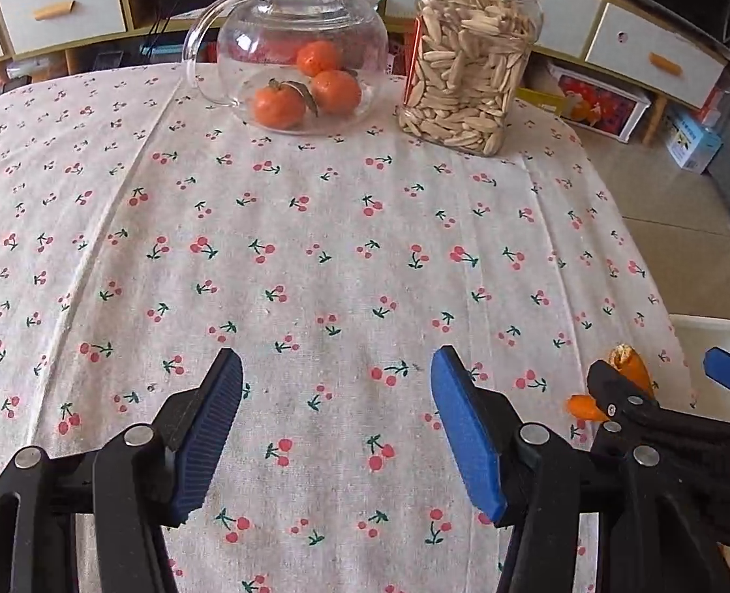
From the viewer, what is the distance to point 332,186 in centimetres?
26.2

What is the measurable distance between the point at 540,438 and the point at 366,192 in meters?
0.214

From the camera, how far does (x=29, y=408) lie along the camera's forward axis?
0.511 feet

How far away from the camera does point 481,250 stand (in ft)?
0.820

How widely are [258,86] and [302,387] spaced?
0.211m

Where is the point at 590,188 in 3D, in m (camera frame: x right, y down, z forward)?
(0.203, -0.090, 0.309)

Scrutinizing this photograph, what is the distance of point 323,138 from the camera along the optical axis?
0.285m

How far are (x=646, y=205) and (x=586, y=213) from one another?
75.0cm

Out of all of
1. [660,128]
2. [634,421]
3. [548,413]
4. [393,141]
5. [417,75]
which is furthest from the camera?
[660,128]

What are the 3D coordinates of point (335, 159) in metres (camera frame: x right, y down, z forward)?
(-0.020, -0.098, 0.275)

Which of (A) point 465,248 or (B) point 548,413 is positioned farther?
(A) point 465,248

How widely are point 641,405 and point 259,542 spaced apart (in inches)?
6.68

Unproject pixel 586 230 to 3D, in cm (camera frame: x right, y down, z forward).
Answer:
(17.3, -4.7, 27.5)

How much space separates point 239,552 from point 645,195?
109.3 cm

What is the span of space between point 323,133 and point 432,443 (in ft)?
0.753

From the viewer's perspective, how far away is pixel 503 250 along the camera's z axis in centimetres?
25.2

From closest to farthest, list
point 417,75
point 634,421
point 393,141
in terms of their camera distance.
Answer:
point 634,421 → point 417,75 → point 393,141

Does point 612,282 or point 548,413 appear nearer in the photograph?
point 548,413

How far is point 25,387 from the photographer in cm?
16.1

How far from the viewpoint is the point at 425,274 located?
0.237 metres

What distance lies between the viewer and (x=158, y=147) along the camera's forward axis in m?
0.260

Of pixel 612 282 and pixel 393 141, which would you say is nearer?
pixel 612 282

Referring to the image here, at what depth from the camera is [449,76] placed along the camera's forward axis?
24.7cm
